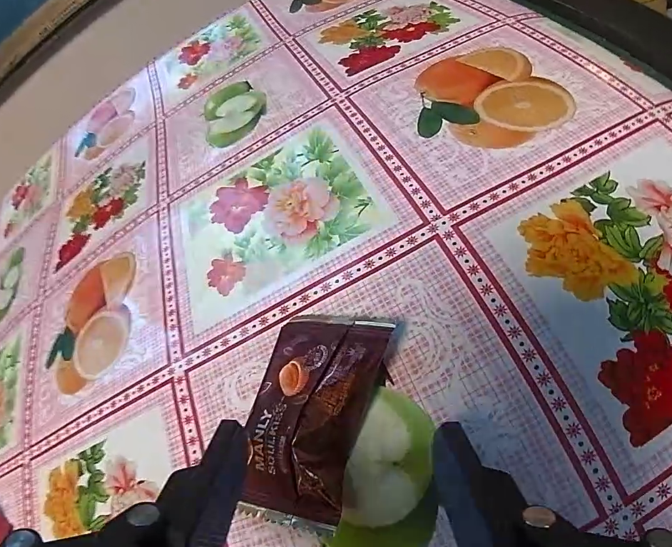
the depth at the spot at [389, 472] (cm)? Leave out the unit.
12.4

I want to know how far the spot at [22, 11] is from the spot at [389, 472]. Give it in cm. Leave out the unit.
136.6

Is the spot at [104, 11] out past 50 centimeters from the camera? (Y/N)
Y

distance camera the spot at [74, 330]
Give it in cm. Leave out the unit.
22.6

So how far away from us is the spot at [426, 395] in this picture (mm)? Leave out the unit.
134

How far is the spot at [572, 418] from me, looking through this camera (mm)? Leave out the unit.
111

